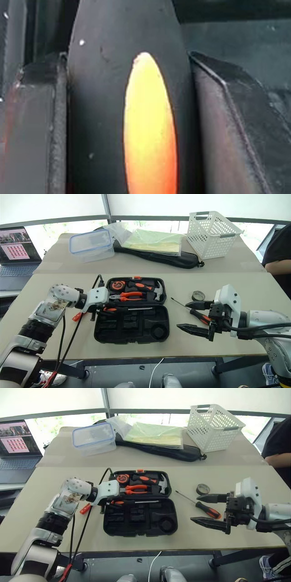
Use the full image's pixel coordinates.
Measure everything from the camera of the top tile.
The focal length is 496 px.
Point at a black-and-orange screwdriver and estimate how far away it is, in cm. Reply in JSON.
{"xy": [129, 119], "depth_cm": 7.5}
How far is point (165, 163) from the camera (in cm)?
7.4
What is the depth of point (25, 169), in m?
0.062
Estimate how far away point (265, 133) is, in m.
0.066
